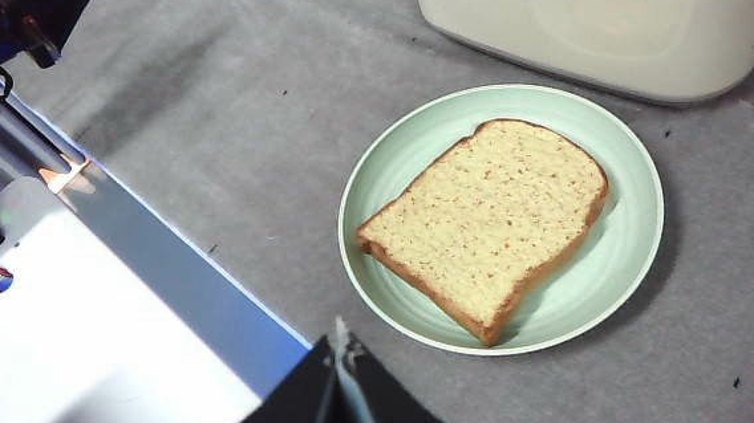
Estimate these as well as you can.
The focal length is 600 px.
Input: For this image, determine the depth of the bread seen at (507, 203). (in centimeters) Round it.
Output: Approximately 38 cm.
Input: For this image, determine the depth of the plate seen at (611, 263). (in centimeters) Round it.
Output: Approximately 35 cm.
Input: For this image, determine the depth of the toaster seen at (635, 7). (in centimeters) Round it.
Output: Approximately 33 cm.
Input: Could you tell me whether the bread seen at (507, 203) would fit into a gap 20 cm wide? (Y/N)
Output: Y.
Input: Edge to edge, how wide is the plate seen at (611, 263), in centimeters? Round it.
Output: 19 cm or so.
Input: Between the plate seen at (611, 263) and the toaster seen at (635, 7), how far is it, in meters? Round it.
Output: The distance is about 0.15 m.
